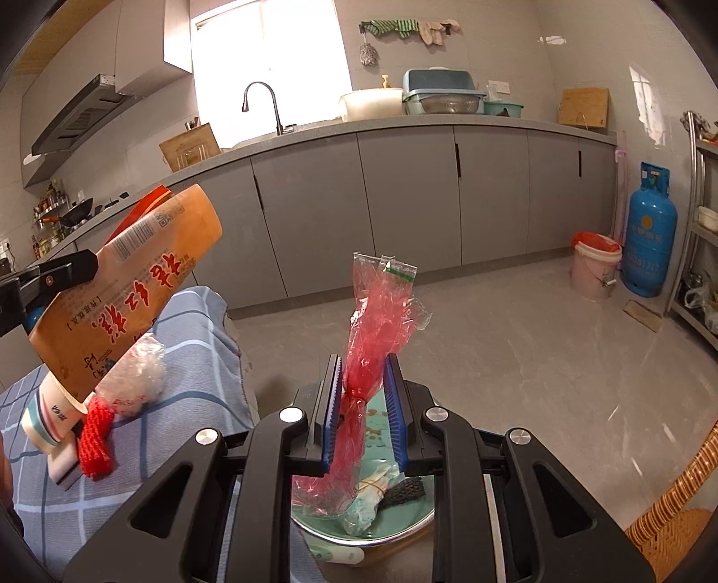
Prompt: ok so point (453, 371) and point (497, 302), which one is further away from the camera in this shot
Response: point (497, 302)

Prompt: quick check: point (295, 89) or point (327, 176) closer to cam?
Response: point (327, 176)

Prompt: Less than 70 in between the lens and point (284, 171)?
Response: yes

